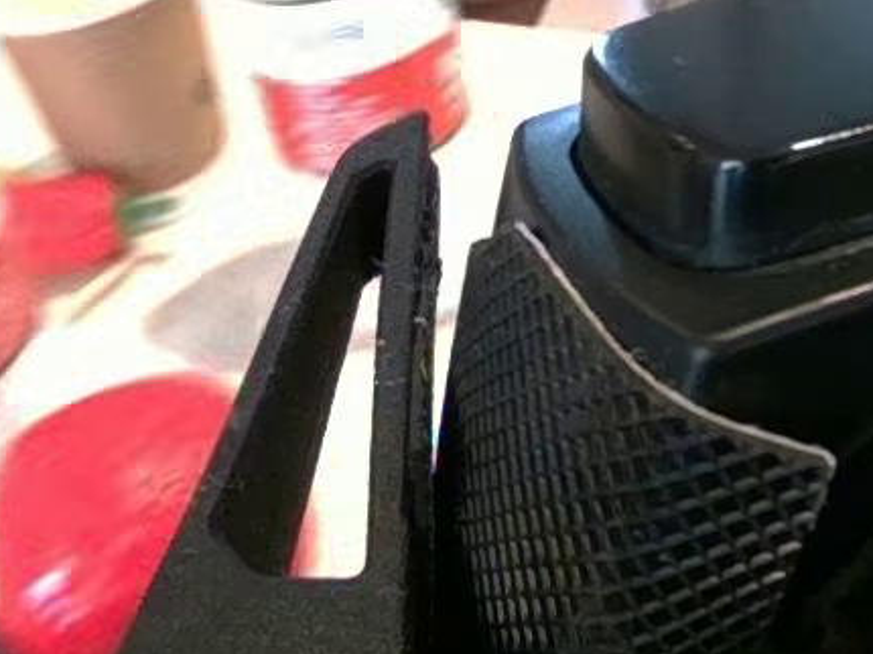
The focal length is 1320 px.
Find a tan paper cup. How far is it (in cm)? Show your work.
Position in the image: (104, 39)
Endpoints: (20, 71), (205, 47)
Span in pixels = sqrt((205 - 20)**2 + (71 - 47)**2) = 187 px
Physical span ~ 6.3 cm
Distance from the camera = focal length * physical span / span in pixels = 1320 * 6.3 / 187 = 44.5 cm
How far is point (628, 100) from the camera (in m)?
0.079
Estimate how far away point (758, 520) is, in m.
0.072
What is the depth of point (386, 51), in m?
0.369
